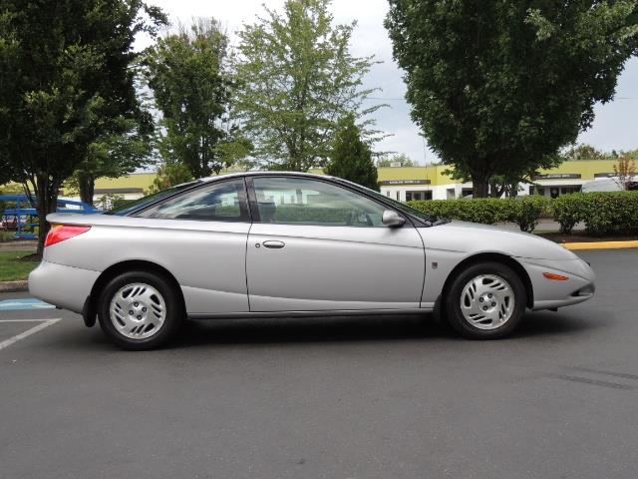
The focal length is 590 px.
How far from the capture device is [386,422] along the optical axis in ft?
11.3

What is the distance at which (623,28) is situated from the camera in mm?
14562

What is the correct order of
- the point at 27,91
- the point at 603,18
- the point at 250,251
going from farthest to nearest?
the point at 603,18 > the point at 27,91 > the point at 250,251

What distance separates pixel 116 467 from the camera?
2928mm

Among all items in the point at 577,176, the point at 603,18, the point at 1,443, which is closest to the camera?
the point at 1,443

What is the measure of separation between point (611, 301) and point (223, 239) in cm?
475

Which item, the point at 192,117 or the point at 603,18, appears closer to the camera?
the point at 603,18

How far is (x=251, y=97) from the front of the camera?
22.5m

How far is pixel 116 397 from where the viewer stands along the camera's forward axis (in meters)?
3.99

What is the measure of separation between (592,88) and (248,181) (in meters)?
14.4

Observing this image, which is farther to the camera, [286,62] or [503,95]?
[286,62]

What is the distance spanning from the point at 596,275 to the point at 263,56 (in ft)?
55.2

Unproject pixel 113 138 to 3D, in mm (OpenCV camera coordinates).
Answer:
(-8784, -4317, 25109)

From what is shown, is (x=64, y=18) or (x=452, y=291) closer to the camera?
(x=452, y=291)

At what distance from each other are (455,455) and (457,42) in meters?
15.8

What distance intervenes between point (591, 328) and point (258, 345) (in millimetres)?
3195

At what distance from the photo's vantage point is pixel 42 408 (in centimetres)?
381

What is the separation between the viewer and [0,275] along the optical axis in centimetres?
1035

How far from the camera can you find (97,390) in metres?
4.15

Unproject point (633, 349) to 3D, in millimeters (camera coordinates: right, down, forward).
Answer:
(2608, 913, 4879)

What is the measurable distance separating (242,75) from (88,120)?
1221 cm

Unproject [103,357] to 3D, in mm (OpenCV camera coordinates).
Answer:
(-1850, 1012, 5043)

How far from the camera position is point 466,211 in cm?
1520
